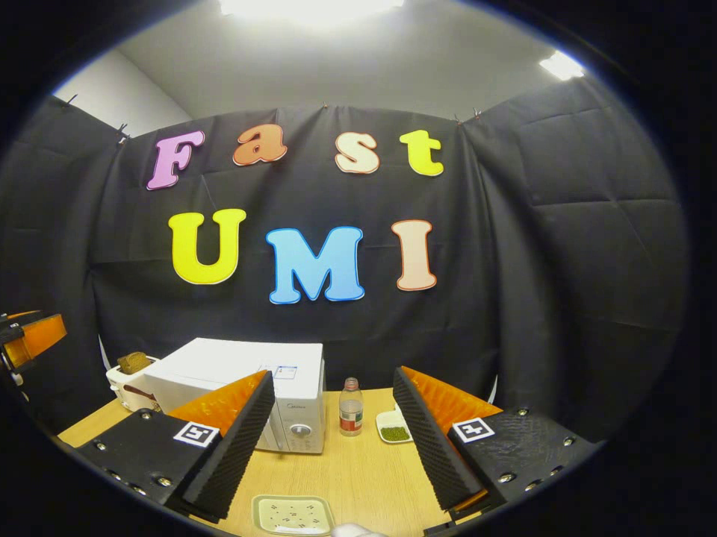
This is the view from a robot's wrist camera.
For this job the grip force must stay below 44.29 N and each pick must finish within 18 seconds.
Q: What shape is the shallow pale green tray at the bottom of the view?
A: A rectangle with rounded corners
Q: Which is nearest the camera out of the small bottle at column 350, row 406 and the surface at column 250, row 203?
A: The nearer one is the small bottle at column 350, row 406.
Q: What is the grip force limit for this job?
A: The grip force must stay below 44.29 N.
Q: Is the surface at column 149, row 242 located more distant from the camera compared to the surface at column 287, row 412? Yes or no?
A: yes
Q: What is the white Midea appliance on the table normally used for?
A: Heating food
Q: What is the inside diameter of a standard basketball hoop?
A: A standard basketball hoop is 18 inches, or about 46 centimetres, across on the inside.
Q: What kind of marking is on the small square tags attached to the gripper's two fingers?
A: Each tag has a blocky black-and-white pattern, like a machine-readable marker.
